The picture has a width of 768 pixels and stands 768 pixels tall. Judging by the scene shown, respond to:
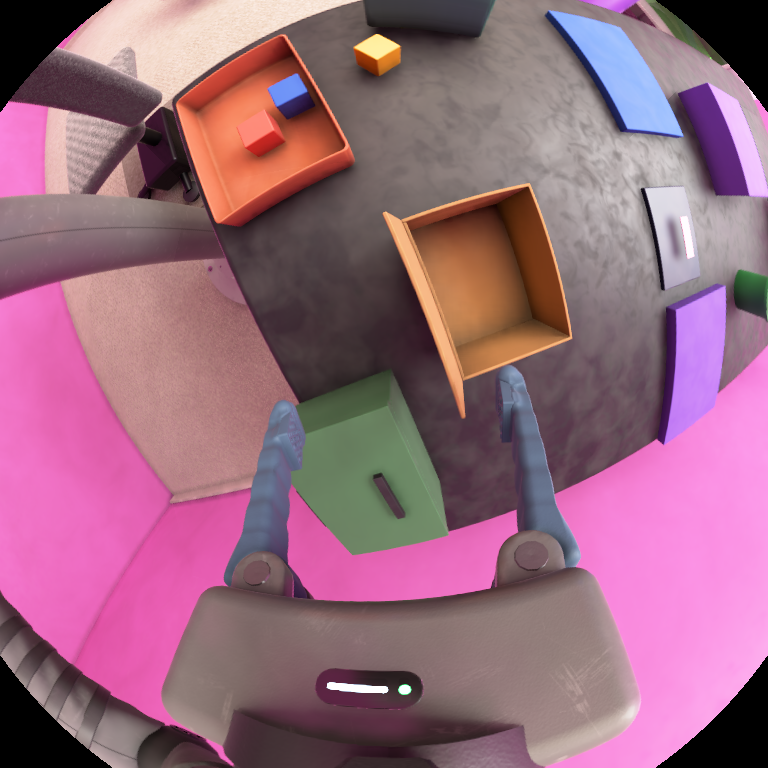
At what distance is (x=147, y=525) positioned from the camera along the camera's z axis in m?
1.303

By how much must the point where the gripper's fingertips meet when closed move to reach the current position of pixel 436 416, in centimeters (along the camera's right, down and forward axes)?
(6.3, 3.0, 19.4)

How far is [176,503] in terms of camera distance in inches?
61.33

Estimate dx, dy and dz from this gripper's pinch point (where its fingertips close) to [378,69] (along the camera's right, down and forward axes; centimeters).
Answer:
(-1.3, -37.2, 0.2)

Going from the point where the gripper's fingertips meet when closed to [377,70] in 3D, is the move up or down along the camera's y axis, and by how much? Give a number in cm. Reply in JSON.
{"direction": "up", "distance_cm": 37.2}

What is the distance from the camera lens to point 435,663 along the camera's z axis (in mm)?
32

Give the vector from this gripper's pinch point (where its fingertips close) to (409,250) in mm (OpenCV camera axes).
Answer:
(10, -106, 5)

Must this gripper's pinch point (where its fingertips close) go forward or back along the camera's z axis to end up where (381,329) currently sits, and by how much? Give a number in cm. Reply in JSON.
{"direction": "forward", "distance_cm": 15.0}

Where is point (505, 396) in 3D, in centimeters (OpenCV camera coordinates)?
(6.2, 0.6, 13.4)

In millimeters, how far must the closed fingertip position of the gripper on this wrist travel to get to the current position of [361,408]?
105

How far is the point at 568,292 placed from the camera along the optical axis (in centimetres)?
29.4

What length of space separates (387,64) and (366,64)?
0.024 metres

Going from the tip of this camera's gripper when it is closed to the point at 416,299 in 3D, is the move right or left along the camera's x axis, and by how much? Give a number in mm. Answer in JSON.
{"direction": "right", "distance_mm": 30}

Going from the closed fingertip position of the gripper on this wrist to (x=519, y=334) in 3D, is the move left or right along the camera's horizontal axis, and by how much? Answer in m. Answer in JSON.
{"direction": "right", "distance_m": 0.141}

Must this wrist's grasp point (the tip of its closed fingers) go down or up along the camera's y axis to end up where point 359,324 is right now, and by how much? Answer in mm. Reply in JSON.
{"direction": "up", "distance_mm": 83}

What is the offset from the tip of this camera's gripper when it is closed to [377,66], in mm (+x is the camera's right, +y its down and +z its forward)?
(-14, -369, -4)

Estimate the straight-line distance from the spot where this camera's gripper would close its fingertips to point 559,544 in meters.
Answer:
0.129

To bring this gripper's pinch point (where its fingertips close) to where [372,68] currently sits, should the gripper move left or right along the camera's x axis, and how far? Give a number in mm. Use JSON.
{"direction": "left", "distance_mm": 20}

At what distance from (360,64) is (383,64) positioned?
35 millimetres

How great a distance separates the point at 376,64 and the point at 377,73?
0.020 metres
